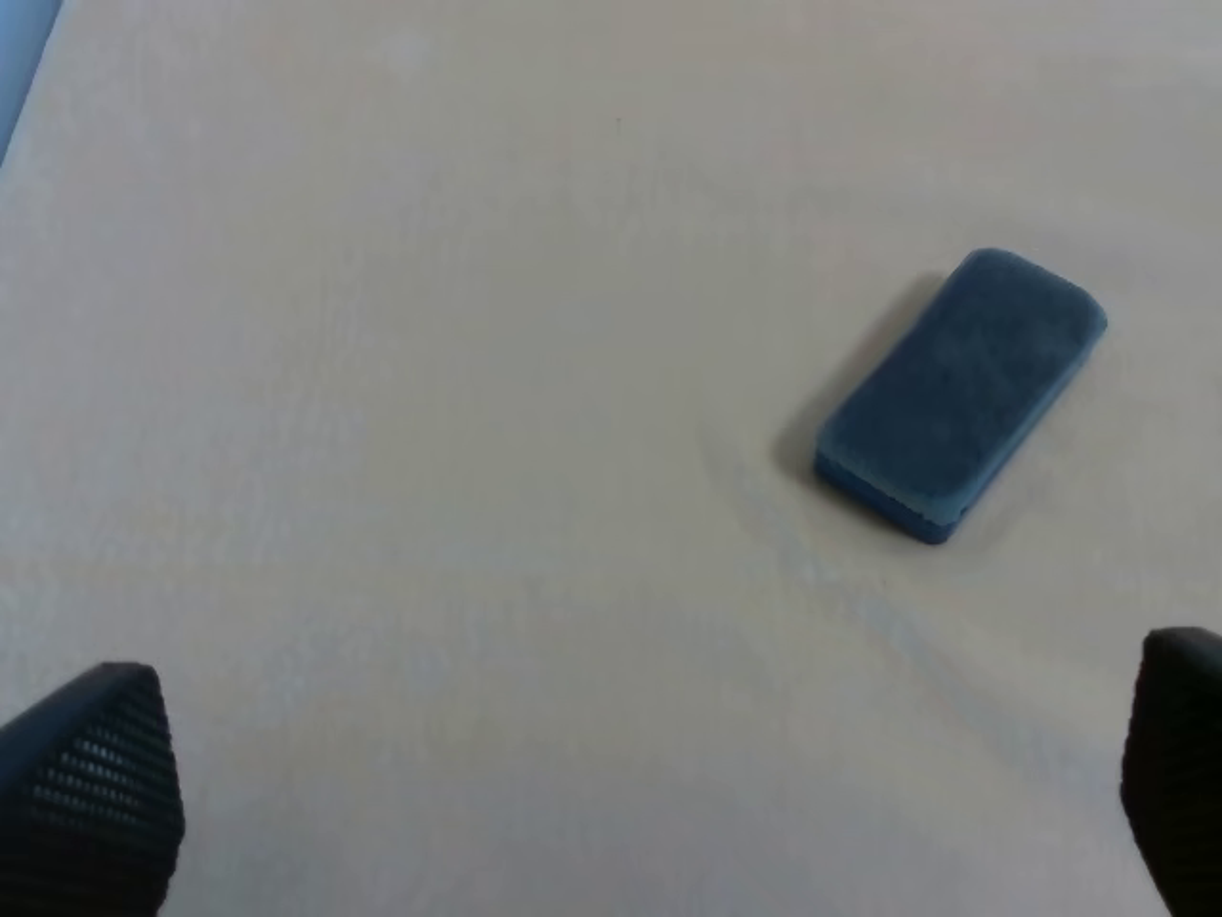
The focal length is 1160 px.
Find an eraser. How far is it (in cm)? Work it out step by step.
Location: (961, 409)
Opposite edges: (898, 342), (1025, 441)
Size in the image = √((1025 − 898)² + (441 − 342)²) = 161 px
Actual size ≈ 5.4 cm
Distance = focal length × actual size / size in the image = 1160 × 5.4 / 161 = 38.9 cm
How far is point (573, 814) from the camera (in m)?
0.35
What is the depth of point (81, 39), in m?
0.50
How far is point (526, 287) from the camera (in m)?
0.44
